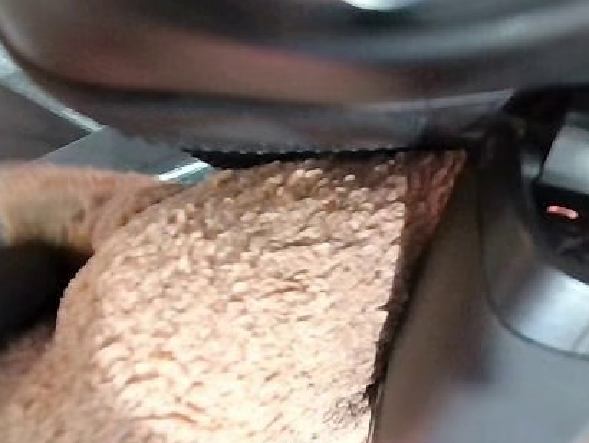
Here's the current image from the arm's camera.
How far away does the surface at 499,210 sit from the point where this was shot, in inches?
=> The surface at 499,210 sits 2.2 inches from the camera.
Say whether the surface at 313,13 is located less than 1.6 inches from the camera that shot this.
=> nope
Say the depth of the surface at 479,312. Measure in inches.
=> The surface at 479,312 is at a depth of 2.3 inches.
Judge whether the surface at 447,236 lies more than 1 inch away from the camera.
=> yep
